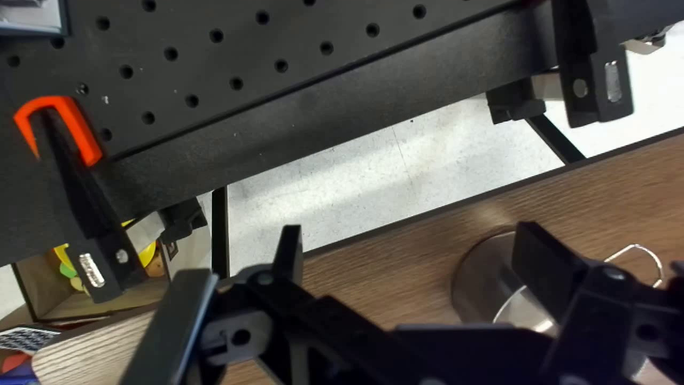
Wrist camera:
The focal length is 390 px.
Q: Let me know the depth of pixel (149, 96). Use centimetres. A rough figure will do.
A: 23
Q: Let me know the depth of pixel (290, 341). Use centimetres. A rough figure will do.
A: 9
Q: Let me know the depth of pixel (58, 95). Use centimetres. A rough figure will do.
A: 22
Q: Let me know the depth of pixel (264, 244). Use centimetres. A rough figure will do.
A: 109
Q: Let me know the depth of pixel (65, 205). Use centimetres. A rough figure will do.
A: 20
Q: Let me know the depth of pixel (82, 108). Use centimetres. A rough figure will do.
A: 23
